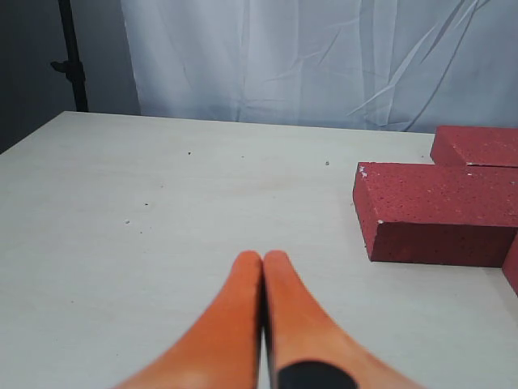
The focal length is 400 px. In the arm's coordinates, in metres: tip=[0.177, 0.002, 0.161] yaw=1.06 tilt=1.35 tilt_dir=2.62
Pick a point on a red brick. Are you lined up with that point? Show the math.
Red brick: pixel (441, 215)
Where the gripper would land if lowered straight down: below the picture
Gap right in the picture: about 0.184 m
Gap up in the picture: about 0.221 m
Picture right, in the arm's axes = (cos(yaw), sin(yaw)) = (cos(1.06), sin(1.06)) = (0.489, 0.872)
Picture up, in the arm's axes = (-sin(yaw), cos(yaw)) = (-0.872, 0.489)
Move = gap right * picture right + gap up * picture up = 0.184 * (0.489, 0.872) + 0.221 * (-0.872, 0.489) = (-0.103, 0.269) m
Target = tip + move = (0.177, 0.002) + (-0.103, 0.269) = (0.074, 0.271) m
Distance to move = sqrt((-0.103)^2 + 0.269^2) = 0.288 m
Lined up (within 0.02 m)? 0.288 >= 0.02, so no
